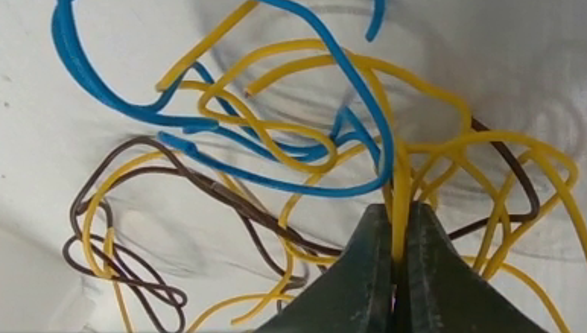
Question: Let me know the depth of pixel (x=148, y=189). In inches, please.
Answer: 9.0in

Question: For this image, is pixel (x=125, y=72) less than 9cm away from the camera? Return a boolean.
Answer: False

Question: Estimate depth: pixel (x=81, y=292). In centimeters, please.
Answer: 34.0cm

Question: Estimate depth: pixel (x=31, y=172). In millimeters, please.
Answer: 258mm

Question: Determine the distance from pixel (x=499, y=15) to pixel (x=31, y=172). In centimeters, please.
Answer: 20.0cm

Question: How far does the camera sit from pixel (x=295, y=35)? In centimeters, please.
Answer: 13.5cm

